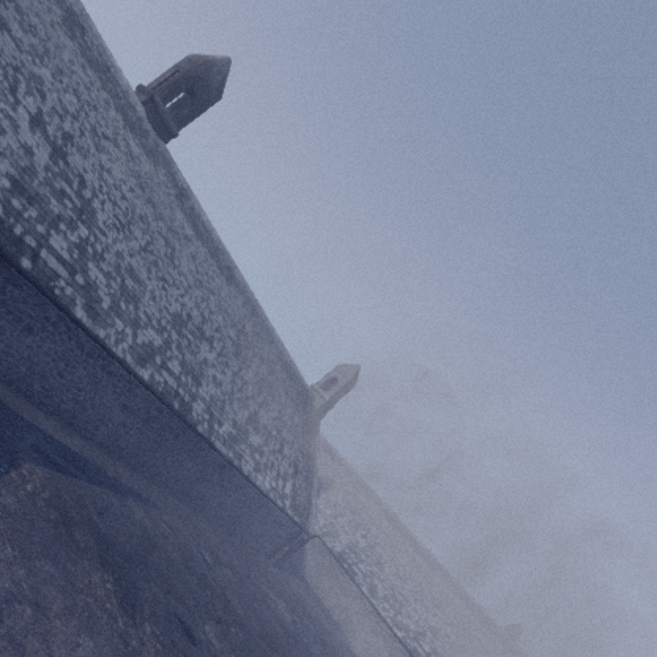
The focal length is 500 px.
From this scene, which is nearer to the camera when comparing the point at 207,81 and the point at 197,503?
the point at 207,81

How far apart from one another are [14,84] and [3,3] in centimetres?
209

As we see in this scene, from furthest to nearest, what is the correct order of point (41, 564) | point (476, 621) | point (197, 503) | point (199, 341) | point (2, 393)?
point (476, 621)
point (197, 503)
point (199, 341)
point (2, 393)
point (41, 564)

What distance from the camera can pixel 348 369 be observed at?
121ft

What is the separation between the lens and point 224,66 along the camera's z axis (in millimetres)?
19834

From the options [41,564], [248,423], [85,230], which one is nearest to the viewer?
[41,564]

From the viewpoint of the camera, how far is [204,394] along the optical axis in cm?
2035

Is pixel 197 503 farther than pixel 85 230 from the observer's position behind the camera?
Yes

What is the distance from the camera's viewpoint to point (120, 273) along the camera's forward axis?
1587cm

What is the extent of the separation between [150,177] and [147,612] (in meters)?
14.7

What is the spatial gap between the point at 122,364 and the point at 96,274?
295 cm

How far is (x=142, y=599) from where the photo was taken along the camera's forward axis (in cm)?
1168

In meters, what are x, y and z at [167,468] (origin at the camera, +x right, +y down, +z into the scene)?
(-6.67, 5.81, 19.88)

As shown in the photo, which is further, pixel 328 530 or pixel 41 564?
pixel 328 530

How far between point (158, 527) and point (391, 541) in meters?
31.1

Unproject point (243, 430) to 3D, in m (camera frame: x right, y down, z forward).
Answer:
(-4.18, 4.97, 23.76)

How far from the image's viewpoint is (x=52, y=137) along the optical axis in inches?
532

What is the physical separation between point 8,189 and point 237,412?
14.2 metres

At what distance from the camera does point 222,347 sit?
22656mm

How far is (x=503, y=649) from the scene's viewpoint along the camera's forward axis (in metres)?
38.2

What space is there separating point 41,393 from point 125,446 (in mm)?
4369

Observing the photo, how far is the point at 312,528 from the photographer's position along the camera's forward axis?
105 ft

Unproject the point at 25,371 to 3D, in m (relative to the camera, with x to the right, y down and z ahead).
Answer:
(-8.79, 1.25, 13.53)
